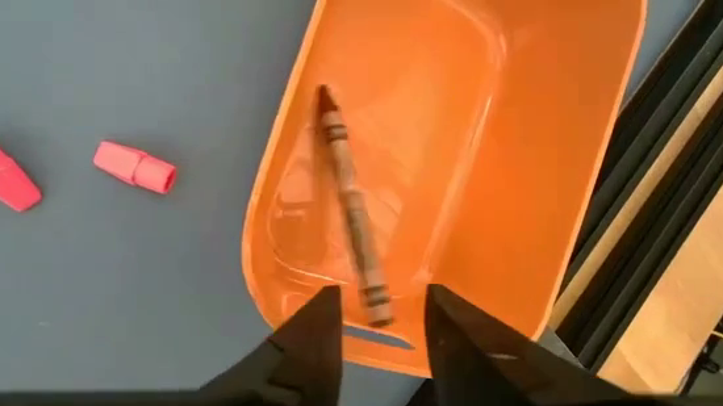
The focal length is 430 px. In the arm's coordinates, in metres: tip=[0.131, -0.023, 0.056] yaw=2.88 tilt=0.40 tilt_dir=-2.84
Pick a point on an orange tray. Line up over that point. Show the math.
Orange tray: pixel (544, 146)
Spot straight below the gripper: (318, 257)
Offset right in the image ≈ 0.082 m
Offset up in the image ≈ 0.044 m
Image right, in the arm's axes = (cos(yaw), sin(yaw)) = (cos(2.88), sin(2.88)) = (-0.966, 0.259)
Image up, in the arm's axes = (-sin(yaw), cos(yaw)) = (-0.259, -0.966)
Move = offset right × image right + offset up × image up = 0.082 × (-0.966, 0.259) + 0.044 × (-0.259, -0.966) = (-0.091, -0.021) m
Goal = tip + move = (0.131, -0.023) + (-0.091, -0.021) = (0.040, -0.044) m
Distance to move = √((-0.091)² + (-0.021)²) = 0.093 m
Lined up already (within 0.02 m)? 0.093 ≥ 0.02, so no
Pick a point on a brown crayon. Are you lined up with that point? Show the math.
Brown crayon: pixel (350, 203)
Spot straight below the gripper: (318, 257)
Offset right in the image ≈ 0.011 m
Offset up in the image ≈ 0.022 m
Image right, in the arm's axes = (cos(yaw), sin(yaw)) = (cos(2.88), sin(2.88)) = (-0.966, 0.259)
Image up, in the arm's axes = (-sin(yaw), cos(yaw)) = (-0.259, -0.966)
Move = offset right × image right + offset up × image up = 0.011 × (-0.966, 0.259) + 0.022 × (-0.259, -0.966) = (-0.016, -0.018) m
Goal = tip + move = (0.131, -0.023) + (-0.016, -0.018) = (0.115, -0.041) m
Distance to move = √((-0.016)² + (-0.018)²) = 0.024 m
Lined up (within 0.02 m)? 0.024 ≥ 0.02, so no
